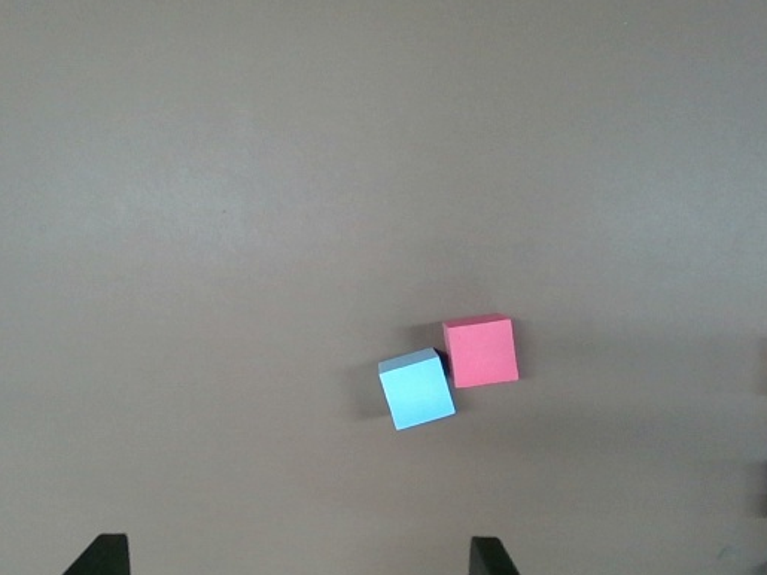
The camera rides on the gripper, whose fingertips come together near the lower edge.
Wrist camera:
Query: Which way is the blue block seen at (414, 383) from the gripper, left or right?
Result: right
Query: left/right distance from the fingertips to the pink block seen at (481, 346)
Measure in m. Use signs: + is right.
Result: 0.149
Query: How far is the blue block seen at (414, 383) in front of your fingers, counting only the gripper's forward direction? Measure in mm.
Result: 396
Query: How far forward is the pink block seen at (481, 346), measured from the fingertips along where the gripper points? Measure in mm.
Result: 390
